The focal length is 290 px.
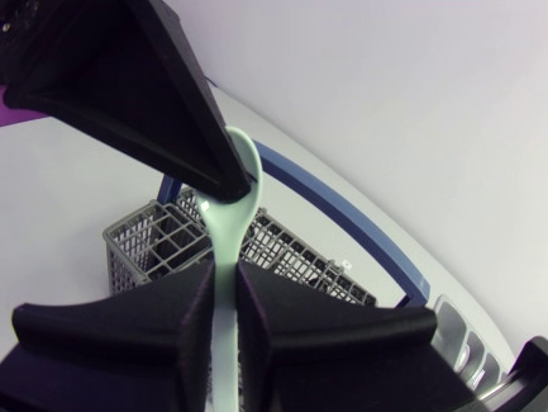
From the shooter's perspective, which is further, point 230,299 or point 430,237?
point 430,237

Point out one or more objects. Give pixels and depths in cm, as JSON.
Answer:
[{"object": "pale green spoon", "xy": [229, 212], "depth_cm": 10.2}]

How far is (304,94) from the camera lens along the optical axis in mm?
737

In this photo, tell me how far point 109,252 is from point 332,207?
0.557 ft

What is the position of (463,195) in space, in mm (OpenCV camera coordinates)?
(442, -16, 560)

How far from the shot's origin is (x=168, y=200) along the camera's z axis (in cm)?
24.9

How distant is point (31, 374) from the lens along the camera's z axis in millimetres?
27

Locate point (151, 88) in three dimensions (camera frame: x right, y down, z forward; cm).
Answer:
(-3.5, -3.5, 7.4)

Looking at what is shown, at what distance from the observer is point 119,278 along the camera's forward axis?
215 mm

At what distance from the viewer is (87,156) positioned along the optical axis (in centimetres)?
41.4

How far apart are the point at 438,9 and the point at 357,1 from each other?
205 mm

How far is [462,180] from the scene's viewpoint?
55.4cm

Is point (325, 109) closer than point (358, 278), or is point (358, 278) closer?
point (358, 278)

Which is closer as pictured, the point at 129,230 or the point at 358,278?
the point at 129,230

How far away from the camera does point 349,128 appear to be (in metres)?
0.691

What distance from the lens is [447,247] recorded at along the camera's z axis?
0.613m

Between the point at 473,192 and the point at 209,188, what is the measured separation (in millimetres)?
658

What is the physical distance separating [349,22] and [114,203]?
655mm
